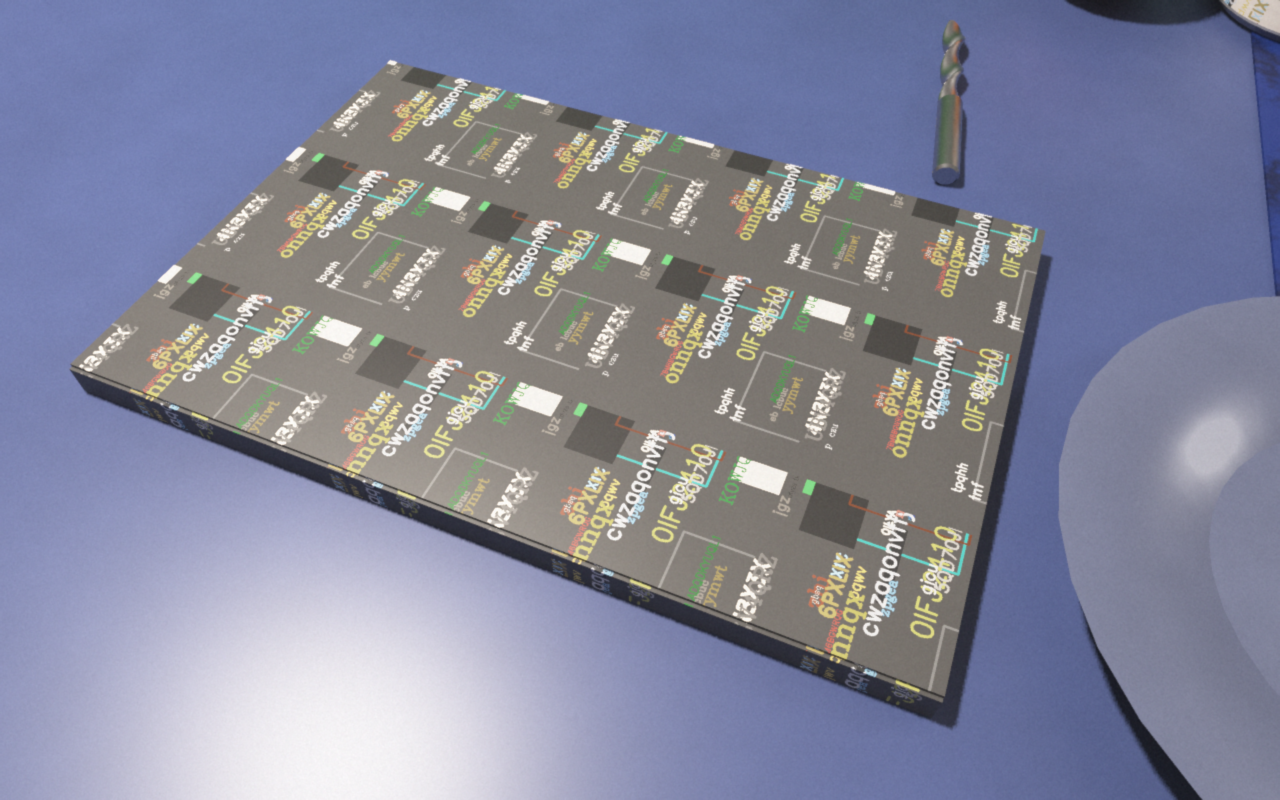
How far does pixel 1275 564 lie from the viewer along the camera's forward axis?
0.222 metres

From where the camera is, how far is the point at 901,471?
0.231m

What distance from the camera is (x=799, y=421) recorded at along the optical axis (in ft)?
0.789

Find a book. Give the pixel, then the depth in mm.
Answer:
(614, 363), 252 mm

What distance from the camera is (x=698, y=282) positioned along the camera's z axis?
0.272m

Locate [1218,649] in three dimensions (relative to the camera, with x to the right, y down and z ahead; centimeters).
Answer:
(12.5, 5.4, 20.4)

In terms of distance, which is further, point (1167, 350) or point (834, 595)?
point (1167, 350)

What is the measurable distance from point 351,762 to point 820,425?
134mm

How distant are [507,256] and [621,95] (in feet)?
0.338

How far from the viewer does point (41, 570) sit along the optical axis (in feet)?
0.730

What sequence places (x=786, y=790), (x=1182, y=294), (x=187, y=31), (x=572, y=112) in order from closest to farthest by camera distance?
(x=786, y=790), (x=1182, y=294), (x=572, y=112), (x=187, y=31)

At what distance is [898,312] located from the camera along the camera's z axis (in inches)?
10.44

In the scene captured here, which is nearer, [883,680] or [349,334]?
[883,680]

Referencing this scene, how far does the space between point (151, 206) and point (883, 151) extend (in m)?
0.245

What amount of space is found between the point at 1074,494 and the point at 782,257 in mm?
105

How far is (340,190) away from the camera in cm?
29.5

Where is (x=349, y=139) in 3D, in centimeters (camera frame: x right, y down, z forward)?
(-9.6, -8.6, 31.2)

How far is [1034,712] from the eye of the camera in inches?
8.04
